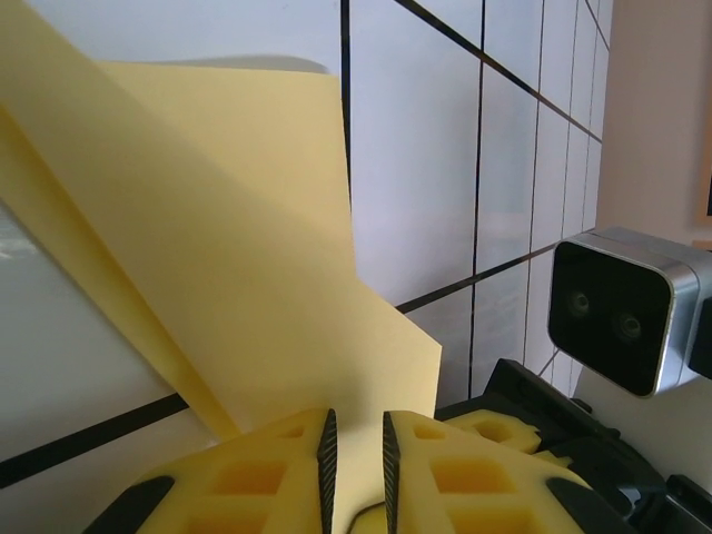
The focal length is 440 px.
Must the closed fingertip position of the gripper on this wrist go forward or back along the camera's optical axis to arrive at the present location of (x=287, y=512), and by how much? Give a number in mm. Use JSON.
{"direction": "back", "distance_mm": 37}

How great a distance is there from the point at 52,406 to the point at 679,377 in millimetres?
151

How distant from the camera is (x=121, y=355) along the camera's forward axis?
7.5 cm

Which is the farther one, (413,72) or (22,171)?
(413,72)

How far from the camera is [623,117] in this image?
539 millimetres

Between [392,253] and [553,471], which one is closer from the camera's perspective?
[553,471]

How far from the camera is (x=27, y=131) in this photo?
61 mm

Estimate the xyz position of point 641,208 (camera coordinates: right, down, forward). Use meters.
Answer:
(0.359, -0.076, 0.544)

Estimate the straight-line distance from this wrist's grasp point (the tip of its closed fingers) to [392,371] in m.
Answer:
0.031

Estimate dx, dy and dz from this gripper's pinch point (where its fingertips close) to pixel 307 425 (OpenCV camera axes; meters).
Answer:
(-0.010, -0.005, -0.012)

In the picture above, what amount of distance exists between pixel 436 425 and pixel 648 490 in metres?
0.084

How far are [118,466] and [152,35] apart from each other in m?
0.075

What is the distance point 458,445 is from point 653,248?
96mm

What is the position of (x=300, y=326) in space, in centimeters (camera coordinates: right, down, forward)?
(-1.2, 1.3, 10.4)

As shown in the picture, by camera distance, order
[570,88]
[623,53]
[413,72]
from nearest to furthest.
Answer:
[413,72]
[570,88]
[623,53]

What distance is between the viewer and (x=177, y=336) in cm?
8.2

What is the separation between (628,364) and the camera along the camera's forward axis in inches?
5.12

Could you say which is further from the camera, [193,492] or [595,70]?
[595,70]

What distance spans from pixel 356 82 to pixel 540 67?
0.201 metres

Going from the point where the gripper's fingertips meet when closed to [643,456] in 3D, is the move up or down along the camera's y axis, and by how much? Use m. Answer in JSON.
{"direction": "down", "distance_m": 0.028}

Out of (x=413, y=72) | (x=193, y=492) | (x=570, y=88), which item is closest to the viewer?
(x=193, y=492)

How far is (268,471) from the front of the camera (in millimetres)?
71

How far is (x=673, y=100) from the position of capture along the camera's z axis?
0.515 metres

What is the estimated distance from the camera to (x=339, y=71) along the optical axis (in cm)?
11.6

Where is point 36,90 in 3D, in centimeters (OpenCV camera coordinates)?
(-4.5, -2.5, 6.1)

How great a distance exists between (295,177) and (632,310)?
10.2cm

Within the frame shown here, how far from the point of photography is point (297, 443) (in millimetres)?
75
